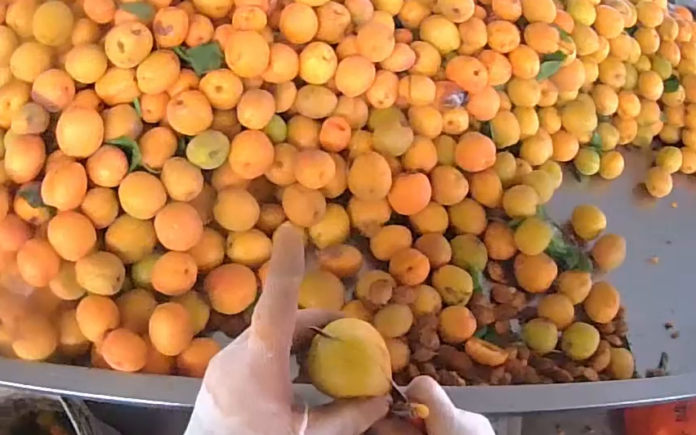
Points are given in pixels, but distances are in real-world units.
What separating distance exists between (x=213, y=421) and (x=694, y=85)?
837 millimetres

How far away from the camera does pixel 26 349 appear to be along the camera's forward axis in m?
0.386

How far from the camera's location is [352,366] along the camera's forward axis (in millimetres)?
285

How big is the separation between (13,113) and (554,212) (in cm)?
65.4

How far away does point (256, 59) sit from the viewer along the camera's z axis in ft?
1.529

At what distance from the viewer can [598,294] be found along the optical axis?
522 millimetres

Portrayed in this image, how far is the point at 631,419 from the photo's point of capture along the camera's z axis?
32.70 inches

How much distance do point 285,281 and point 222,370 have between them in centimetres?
6.1

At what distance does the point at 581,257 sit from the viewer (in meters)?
0.540

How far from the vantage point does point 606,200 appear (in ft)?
2.230

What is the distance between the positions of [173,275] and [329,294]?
0.151m

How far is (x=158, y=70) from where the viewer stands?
0.445 metres

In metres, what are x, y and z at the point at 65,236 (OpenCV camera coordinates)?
(-0.254, 0.012, 0.405)

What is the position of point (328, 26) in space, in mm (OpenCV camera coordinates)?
(-18, -204, 513)

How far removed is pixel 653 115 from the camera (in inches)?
26.71

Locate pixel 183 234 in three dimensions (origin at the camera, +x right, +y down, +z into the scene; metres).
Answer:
(-0.150, 0.014, 0.444)
